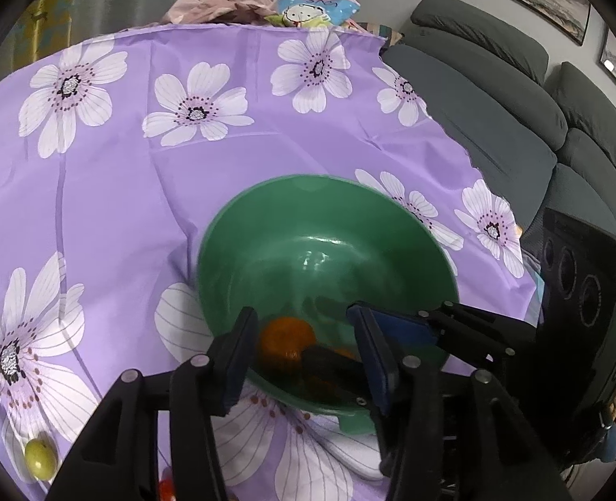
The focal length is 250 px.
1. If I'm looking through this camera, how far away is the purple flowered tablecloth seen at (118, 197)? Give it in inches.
About 9.9 inches.
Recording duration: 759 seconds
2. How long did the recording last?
The recording lasted 759 seconds.
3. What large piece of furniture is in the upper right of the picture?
A dark grey sofa
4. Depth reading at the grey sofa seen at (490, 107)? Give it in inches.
About 20.0 inches.
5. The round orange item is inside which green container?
Bowl
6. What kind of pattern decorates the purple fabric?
Floral
